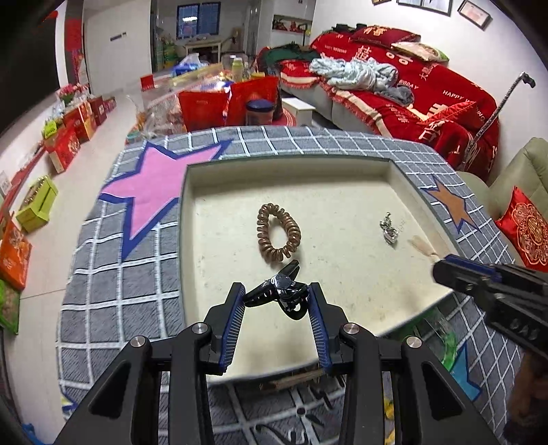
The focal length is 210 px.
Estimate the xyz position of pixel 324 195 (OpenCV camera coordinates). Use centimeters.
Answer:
(5.8, -4.7, 24.8)

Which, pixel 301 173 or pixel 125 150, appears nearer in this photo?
pixel 301 173

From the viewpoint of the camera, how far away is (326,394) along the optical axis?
0.403ft

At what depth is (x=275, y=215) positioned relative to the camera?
8.19 inches

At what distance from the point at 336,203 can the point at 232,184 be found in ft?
0.409

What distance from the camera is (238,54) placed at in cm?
84.5

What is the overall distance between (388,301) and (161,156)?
35.2 cm

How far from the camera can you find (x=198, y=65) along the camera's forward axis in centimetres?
67.7

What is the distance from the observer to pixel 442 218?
265 millimetres

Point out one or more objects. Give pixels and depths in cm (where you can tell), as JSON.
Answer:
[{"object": "tray", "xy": [343, 163], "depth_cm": 26.2}, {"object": "red-covered sofa", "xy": [414, 86], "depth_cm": 107.1}, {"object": "bronze coil hair tie", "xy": [278, 232]}, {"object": "silver heart pendant", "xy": [389, 229], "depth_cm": 21.8}]

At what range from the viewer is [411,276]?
19.1 cm

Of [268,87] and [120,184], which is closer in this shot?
[120,184]

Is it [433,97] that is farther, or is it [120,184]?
[433,97]

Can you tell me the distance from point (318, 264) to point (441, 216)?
24.9 centimetres

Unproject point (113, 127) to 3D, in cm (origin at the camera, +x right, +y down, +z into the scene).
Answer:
(-172.7, -113.7, 153.1)

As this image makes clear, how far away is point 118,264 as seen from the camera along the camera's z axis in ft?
0.544

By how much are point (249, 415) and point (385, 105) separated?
1412mm

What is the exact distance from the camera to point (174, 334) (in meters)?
0.139
